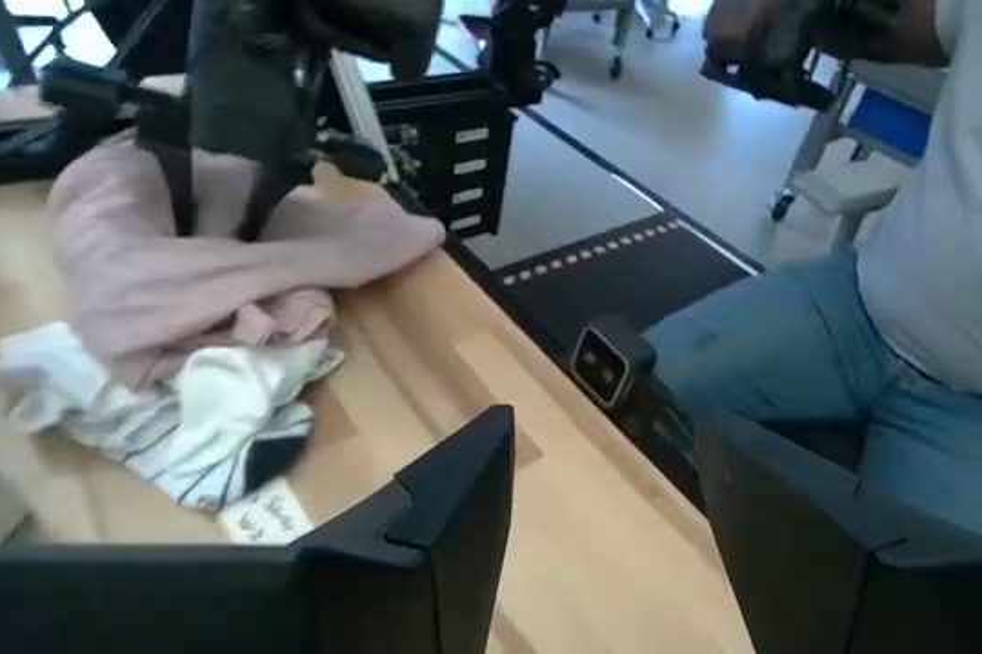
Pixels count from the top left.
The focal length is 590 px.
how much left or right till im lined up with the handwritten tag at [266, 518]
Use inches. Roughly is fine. left: 6
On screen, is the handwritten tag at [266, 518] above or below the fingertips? below
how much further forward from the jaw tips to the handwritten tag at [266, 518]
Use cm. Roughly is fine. 15
